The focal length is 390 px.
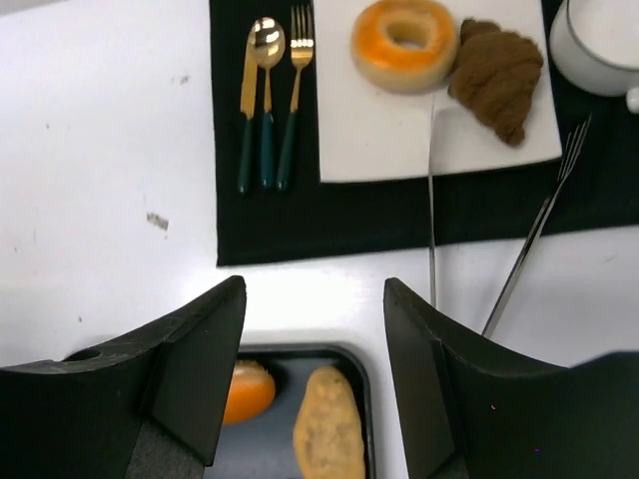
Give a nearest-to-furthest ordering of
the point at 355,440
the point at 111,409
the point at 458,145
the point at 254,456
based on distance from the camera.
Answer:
the point at 111,409 → the point at 355,440 → the point at 458,145 → the point at 254,456

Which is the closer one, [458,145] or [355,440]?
[355,440]

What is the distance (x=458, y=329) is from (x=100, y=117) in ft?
1.715

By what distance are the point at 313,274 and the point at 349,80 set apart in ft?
0.643

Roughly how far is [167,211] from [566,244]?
0.402m

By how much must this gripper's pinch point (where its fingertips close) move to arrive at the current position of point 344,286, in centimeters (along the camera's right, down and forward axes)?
(2.2, 2.9, 23.0)

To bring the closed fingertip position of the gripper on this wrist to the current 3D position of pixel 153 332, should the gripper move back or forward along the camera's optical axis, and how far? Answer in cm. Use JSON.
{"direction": "back", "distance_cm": 5.8}

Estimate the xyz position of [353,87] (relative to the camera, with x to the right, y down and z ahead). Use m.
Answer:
(0.025, -0.147, 0.386)

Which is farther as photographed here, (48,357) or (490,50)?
(48,357)

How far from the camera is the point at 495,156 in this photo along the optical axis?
0.338 m

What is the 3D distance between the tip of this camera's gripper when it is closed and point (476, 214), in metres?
0.239

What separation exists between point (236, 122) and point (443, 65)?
0.217m

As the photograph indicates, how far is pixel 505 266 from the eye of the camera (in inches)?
13.66

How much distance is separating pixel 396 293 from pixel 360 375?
9.51 inches

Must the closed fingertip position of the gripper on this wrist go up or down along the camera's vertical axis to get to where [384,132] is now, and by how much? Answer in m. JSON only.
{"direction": "up", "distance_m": 0.118}

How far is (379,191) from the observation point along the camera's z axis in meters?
0.367

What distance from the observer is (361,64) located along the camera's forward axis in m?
0.354

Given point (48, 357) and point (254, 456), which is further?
point (48, 357)

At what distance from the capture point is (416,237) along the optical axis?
13.97 inches

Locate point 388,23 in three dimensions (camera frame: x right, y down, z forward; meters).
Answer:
(0.055, -0.194, 0.354)

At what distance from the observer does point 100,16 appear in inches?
19.61

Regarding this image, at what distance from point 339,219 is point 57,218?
35.6 centimetres

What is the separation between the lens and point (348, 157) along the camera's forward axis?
0.371 m

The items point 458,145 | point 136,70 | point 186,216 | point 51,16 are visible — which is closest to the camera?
point 458,145

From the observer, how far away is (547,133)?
12.94 inches

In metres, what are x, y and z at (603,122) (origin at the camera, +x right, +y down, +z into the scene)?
(0.234, -0.097, 0.329)

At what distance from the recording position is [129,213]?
44.9cm
